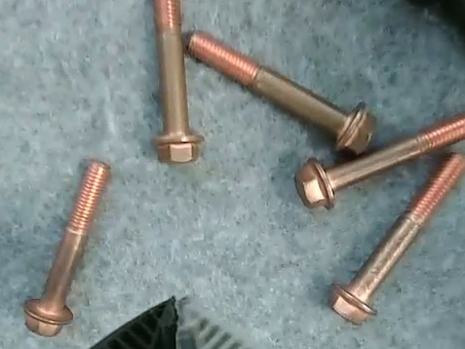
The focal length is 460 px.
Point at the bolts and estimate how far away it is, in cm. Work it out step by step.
Location: (69, 248)
Edge pixels: (38, 334), (110, 172)
Span in the image = sqrt((110 - 38)**2 + (334 - 172)**2) = 177 px
Real span ~ 7.1 cm
Distance from the camera = focal length * real span / span in the image = 460 * 7.1 / 177 = 18.5 cm
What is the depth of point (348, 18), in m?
0.166
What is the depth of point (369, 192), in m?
0.179
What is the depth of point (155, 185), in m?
0.185
